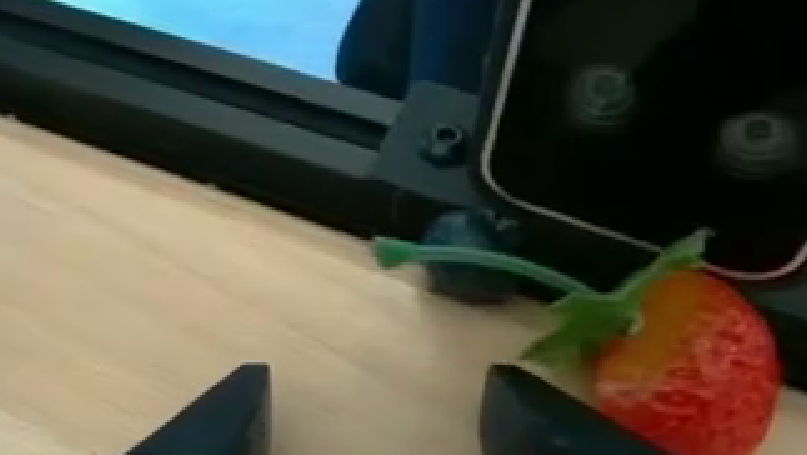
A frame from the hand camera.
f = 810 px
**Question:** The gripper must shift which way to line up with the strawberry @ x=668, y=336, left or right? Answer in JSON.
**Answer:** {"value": "right"}

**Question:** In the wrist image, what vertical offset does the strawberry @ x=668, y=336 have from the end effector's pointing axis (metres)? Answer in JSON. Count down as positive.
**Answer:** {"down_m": -0.013}

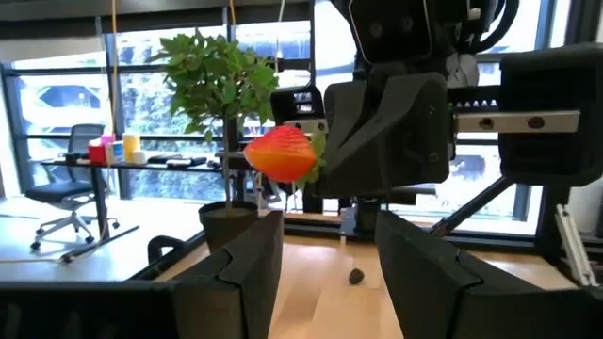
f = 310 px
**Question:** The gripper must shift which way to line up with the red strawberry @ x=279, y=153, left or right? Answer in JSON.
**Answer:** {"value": "left"}

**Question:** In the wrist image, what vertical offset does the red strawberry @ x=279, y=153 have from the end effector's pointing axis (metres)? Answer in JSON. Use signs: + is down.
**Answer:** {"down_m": -0.025}

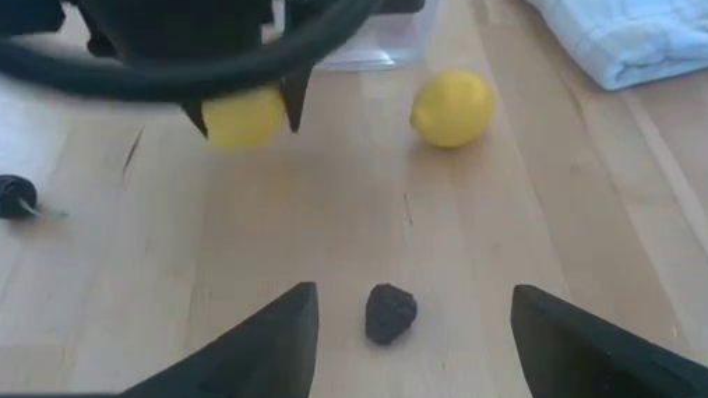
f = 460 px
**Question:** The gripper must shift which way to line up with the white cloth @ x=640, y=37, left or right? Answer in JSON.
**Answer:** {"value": "right"}

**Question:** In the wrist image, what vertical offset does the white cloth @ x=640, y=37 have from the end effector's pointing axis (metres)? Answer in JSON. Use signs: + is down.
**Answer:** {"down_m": -0.077}

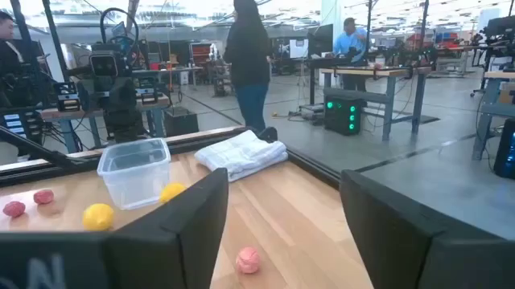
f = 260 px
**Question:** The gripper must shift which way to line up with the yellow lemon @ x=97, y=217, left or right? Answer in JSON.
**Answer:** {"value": "left"}

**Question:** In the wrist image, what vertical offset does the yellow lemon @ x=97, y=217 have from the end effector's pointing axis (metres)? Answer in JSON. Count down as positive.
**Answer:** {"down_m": 0.192}

